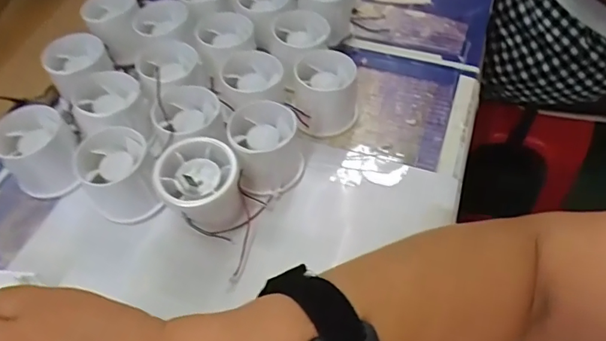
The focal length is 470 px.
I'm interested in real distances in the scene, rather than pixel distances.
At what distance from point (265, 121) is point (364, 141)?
0.300ft

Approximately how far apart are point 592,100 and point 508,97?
0.393 ft

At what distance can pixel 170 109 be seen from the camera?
0.370 m

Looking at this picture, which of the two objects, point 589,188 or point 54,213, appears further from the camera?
point 589,188

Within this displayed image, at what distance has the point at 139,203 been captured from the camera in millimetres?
350

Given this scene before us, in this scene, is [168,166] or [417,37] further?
[417,37]

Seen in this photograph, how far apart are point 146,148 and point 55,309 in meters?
0.170

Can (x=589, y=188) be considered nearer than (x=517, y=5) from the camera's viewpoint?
No

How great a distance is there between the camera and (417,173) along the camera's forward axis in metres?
0.375

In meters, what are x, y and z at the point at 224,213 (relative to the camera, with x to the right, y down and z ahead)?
(-0.057, 0.031, 0.341)

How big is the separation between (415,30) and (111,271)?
0.367 m

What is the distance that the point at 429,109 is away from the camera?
0.420 meters

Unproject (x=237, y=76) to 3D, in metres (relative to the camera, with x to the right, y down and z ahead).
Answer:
(-0.055, -0.078, 0.394)

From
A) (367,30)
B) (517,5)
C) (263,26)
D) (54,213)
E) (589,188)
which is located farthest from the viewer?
(589,188)

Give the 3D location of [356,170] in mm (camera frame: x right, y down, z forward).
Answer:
(43, 0, 378)

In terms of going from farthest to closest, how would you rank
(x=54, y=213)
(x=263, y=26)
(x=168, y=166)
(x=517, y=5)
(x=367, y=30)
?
(x=517, y=5) > (x=367, y=30) > (x=263, y=26) > (x=54, y=213) > (x=168, y=166)

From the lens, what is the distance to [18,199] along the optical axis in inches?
14.59

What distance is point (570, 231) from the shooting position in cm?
26.2

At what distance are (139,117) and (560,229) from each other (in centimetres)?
29.9

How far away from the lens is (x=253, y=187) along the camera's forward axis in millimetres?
364

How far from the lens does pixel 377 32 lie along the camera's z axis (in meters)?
0.480

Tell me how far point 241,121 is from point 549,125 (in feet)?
2.146

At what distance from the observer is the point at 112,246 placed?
34.1 cm
